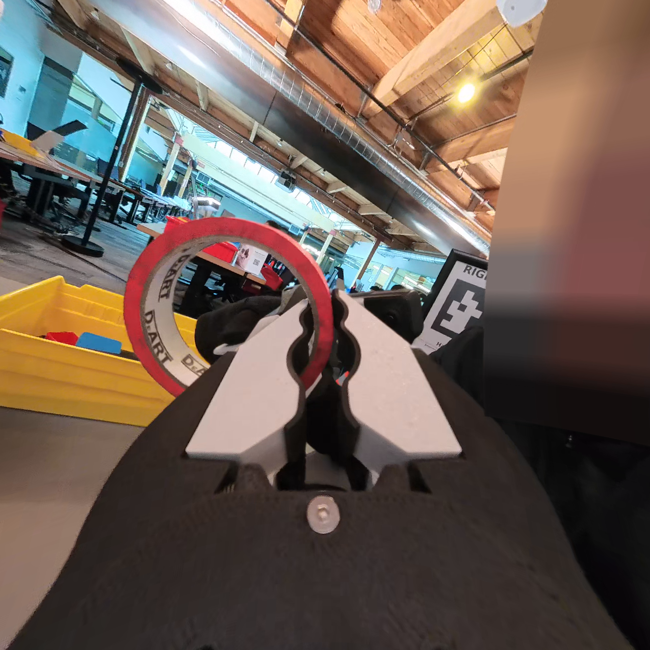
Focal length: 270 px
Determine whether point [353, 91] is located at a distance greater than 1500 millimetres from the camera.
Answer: Yes.
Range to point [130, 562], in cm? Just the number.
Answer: 4.3
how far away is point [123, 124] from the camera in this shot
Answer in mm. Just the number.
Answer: 2766
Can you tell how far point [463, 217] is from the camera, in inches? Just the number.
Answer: 182.6
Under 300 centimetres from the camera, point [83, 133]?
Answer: No.
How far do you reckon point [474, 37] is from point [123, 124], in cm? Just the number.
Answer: 326.0
